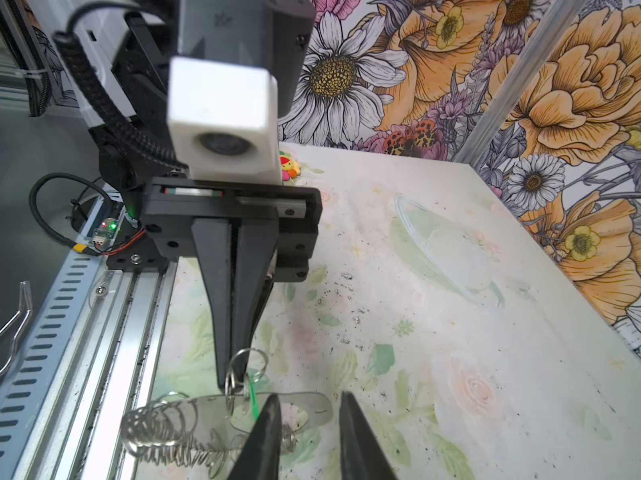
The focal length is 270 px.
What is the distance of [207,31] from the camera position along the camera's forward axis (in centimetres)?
8.0

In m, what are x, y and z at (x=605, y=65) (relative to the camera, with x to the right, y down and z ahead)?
(0.547, -0.312, 0.553)

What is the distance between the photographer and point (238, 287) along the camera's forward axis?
0.439ft

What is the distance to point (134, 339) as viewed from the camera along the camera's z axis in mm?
291

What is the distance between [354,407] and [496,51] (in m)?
0.83

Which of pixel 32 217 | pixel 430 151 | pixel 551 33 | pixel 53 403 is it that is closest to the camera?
pixel 53 403

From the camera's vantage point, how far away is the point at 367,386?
314 mm

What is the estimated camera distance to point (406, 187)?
631 millimetres

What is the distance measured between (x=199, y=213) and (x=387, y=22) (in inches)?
24.71

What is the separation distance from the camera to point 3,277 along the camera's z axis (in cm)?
29.7

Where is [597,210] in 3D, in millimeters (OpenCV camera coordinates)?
(540, -53, 548)

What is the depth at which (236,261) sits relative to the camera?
0.14 metres

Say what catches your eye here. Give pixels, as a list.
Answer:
- grey plate [200, 405]

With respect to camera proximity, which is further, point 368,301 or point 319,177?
point 319,177

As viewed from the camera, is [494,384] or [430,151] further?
[430,151]

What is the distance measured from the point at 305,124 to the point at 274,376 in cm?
56.9

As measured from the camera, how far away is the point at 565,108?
24.18 inches

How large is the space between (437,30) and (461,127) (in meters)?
0.26
